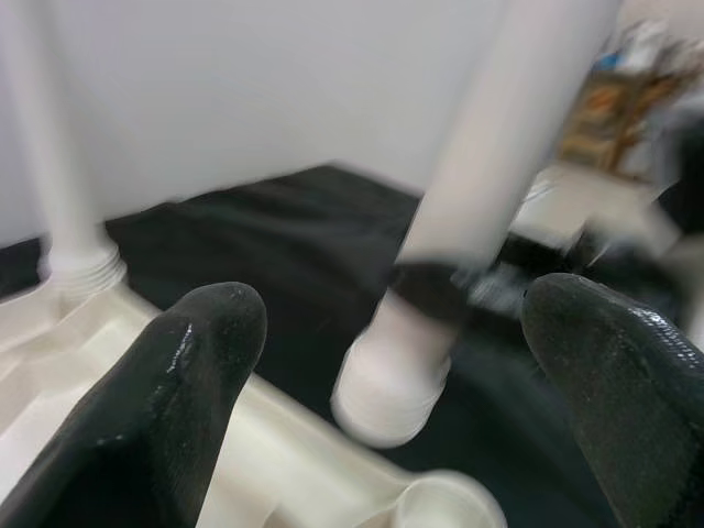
How far off is the spot at pixel 129,362 from the spot at pixel 645,406, in millimetres? Just the number.
77
Estimate the camera's range to the spot at pixel 645,406. (Unit: millimetres) Just the number.
66
For this image, determine the depth of the spot at pixel 232,308. (Unit: millimetres) Just the number.
87
How far apart, point to point, are the spot at pixel 630,352 and the spot at pixel 639,331, in millimetres? Just the number.
4
Checking: how far is the spot at pixel 200,375 from my camera right now, in millimetres? Just the number.
69
What is the distance between the spot at pixel 200,375 and the spot at pixel 671,364, measured point to point, in millimetres? Just the number.
70
Camera distance of the spot at pixel 630,352, in millimetres? Just the number.
69
the depth at the spot at pixel 639,331, in millimetres? Just the number.
71
